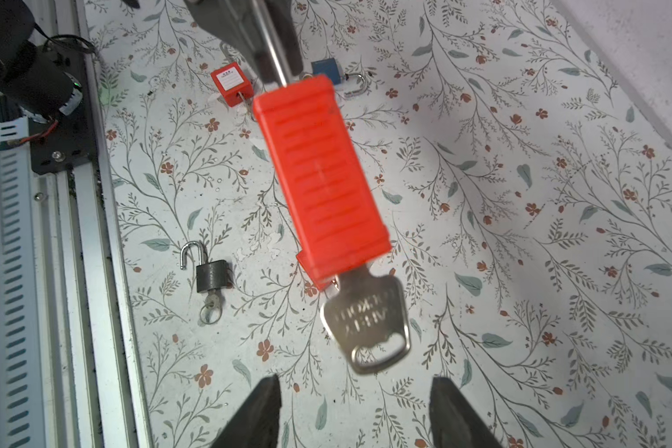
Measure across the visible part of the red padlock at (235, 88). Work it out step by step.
Real size: about 5.0 cm
Opposite edges: (223, 67), (243, 100)
Size in pixels = sqrt((243 - 223)^2 + (100 - 67)^2) = 39 px
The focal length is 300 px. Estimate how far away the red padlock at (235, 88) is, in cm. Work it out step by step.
Distance = focal length * real size / size in pixels = 300 * 5.0 / 39 = 38.5 cm
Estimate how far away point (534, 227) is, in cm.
36.5
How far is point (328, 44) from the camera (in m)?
0.449
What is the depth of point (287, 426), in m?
0.291
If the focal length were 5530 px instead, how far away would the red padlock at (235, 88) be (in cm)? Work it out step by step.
Distance = focal length * real size / size in pixels = 5530 * 5.0 / 39 = 709.0 cm
